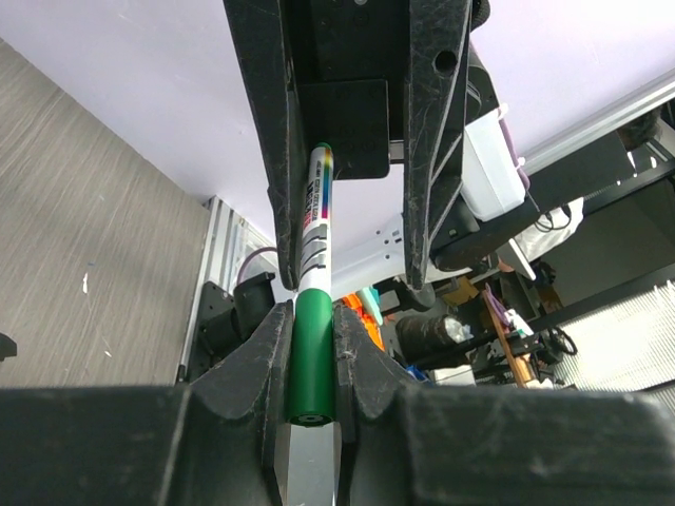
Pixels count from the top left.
Question: How far back is the point at (537, 121) relative to the point at (150, 341), as seen by the camera?
Answer: ~261mm

Question: Work out how far the point at (142, 47) is from the camera's viewpoint.
Answer: ~655mm

Question: How far from the camera would you say the point at (192, 287) is?
Answer: ~683mm

